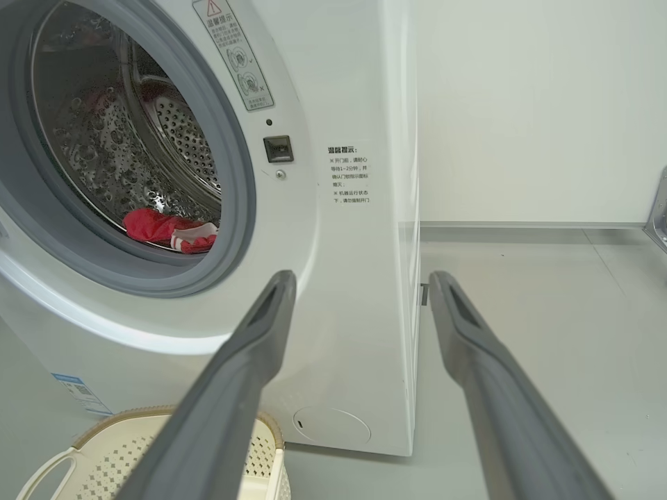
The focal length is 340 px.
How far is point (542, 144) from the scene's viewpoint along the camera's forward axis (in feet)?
2.277

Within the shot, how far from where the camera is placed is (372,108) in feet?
0.696

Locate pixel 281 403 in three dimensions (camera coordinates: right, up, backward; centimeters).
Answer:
(-6.5, -19.1, -42.6)

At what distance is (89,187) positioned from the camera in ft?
1.459

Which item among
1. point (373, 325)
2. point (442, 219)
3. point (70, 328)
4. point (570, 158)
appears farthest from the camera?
point (442, 219)

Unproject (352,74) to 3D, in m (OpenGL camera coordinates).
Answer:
(0.011, 0.106, -0.204)

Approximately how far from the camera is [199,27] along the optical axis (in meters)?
0.224

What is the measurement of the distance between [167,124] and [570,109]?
769 mm

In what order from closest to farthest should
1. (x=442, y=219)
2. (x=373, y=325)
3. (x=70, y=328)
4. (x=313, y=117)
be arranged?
(x=313, y=117) < (x=373, y=325) < (x=70, y=328) < (x=442, y=219)

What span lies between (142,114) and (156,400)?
47.4 centimetres

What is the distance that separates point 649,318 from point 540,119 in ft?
1.418

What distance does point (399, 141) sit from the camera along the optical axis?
0.807ft

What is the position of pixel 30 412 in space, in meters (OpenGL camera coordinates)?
(-0.567, -0.306, -0.635)

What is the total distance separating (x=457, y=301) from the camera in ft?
0.279

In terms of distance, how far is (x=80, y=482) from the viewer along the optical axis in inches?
15.62

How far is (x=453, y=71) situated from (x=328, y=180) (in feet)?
1.862

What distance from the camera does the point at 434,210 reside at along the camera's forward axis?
2.768 ft

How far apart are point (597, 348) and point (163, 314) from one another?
0.674 meters

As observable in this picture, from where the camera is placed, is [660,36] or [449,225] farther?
[449,225]

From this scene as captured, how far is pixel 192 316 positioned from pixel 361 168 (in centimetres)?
27.4

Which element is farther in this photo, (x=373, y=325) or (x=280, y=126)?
(x=373, y=325)

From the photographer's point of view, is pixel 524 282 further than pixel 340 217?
Yes

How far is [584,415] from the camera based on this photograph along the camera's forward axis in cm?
46.7
